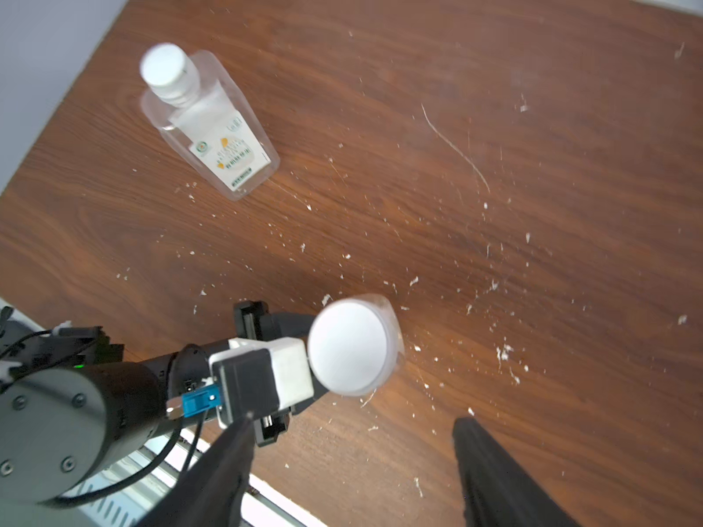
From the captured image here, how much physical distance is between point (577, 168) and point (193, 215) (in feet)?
1.610

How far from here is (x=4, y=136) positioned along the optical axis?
0.437 meters

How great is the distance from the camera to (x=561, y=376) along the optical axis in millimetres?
318

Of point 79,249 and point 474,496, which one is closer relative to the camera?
point 474,496

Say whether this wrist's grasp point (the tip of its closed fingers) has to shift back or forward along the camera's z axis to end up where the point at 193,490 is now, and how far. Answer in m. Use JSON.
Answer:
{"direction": "back", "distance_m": 0.034}

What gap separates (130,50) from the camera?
465 mm

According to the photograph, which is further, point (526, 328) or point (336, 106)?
point (336, 106)

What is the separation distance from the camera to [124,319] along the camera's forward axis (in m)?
0.361

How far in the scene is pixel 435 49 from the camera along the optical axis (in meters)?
0.428

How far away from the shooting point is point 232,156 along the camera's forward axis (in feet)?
1.060

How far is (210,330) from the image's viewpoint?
0.351 meters

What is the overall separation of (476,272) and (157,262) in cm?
39.9

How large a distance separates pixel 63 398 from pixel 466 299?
344mm

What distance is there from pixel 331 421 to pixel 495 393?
178mm

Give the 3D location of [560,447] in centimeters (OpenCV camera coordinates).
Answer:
(21.0, 17.4, 30.4)

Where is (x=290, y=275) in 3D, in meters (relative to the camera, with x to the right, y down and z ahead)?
(-0.074, 0.014, 0.360)

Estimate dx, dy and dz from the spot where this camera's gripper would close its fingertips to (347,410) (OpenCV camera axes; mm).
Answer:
(-2, 100, 229)

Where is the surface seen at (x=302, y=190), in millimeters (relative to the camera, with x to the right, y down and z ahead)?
(-63, -89, 386)

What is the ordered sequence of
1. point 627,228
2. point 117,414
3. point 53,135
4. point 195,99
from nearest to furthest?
point 117,414 < point 195,99 < point 627,228 < point 53,135

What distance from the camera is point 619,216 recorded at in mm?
354

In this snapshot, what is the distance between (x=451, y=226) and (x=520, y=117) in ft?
0.562

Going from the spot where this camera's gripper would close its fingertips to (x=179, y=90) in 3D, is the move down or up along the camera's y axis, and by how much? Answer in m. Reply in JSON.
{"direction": "up", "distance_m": 0.186}

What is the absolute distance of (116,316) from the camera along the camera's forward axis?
36.2 centimetres

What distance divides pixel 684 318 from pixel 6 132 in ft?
3.020

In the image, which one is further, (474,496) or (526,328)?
(526,328)

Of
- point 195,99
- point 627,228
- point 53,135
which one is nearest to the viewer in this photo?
point 195,99

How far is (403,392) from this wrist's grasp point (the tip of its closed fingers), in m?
0.250
